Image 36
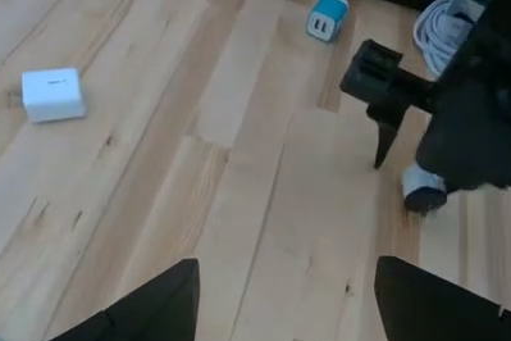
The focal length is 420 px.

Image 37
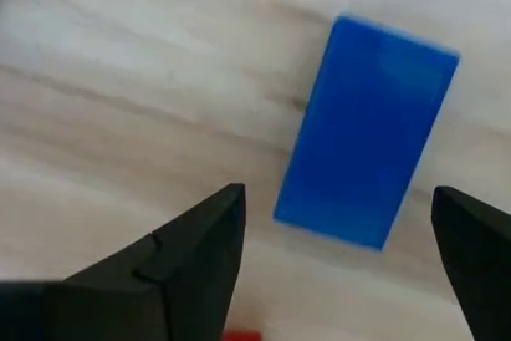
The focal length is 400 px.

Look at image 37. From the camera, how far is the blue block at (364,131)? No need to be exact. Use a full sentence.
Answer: The range from the camera to the blue block at (364,131) is 113 mm.
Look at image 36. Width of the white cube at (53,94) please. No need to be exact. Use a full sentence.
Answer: The breadth of the white cube at (53,94) is about 47 mm.
